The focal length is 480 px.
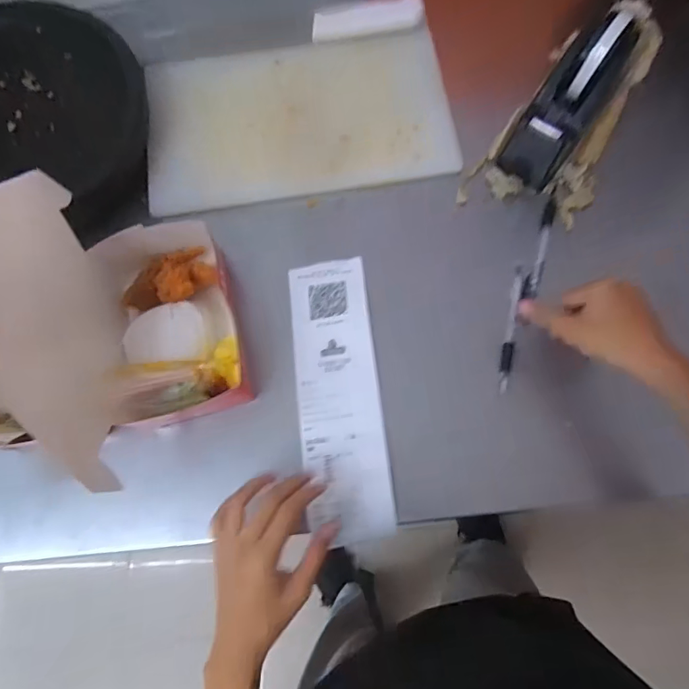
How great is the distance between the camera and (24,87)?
541 mm

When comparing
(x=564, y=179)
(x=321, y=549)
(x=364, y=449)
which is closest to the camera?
(x=321, y=549)

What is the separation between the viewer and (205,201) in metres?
0.54

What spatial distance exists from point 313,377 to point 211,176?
0.26m

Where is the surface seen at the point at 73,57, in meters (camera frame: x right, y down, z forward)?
(-0.310, -0.328, 0.548)

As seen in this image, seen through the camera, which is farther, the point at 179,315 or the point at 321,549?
the point at 179,315

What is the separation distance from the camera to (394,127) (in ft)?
1.76

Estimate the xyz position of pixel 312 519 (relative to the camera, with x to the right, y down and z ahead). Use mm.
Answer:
(-29, 159, 435)

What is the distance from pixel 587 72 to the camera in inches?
18.56

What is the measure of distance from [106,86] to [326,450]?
0.48m

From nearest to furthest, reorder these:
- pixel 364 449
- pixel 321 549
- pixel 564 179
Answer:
pixel 321 549 < pixel 364 449 < pixel 564 179

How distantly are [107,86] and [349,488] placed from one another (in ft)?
1.70

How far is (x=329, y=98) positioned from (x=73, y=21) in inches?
12.15

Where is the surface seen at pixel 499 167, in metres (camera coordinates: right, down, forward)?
(0.171, -0.195, 0.530)

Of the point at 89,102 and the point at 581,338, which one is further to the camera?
the point at 89,102

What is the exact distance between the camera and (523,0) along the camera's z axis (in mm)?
535

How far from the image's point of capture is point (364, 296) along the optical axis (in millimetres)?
491

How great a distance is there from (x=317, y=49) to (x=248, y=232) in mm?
235

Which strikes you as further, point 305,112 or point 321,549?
point 305,112

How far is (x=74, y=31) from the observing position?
0.55 metres

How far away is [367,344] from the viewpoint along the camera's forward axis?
0.47m

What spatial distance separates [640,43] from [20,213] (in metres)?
0.60

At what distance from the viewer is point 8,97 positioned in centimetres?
53.4
